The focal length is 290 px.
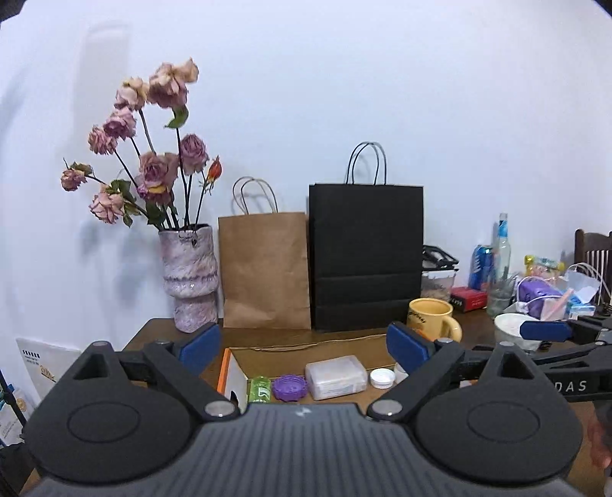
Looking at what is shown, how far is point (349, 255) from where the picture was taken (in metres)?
0.61

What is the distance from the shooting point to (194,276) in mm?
577

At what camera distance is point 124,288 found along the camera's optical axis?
2.249ft

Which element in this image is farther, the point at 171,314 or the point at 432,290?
the point at 171,314

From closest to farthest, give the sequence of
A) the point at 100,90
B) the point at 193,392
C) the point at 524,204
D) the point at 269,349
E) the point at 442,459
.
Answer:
the point at 442,459, the point at 193,392, the point at 269,349, the point at 100,90, the point at 524,204

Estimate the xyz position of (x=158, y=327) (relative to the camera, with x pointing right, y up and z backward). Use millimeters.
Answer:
(-368, -180, -633)

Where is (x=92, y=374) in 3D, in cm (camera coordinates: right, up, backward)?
(-7.3, -4.1, -7.2)

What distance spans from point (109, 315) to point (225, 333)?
1.336 ft

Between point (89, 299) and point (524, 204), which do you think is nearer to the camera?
point (89, 299)

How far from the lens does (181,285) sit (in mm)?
571

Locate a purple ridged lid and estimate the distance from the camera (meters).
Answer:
[290, 386], 0.399 meters

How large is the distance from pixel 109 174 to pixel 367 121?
2.288 ft

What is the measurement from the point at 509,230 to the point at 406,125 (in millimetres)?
485

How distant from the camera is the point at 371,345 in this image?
1.505 feet

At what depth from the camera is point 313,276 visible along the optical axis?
63.1cm

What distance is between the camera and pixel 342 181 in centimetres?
68.1

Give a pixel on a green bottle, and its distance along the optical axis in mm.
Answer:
[259, 389], 377 mm

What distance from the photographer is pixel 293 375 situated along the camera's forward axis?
44.5cm

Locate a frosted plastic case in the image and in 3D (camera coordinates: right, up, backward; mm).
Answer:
[335,377], at (45, -182, -397)

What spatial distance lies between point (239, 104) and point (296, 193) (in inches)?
10.57
